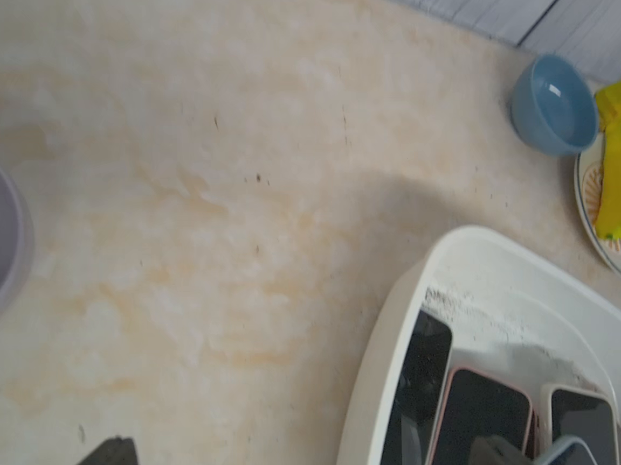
claw tip to the white-edged phone near <577, 411> distance (m) = 0.374
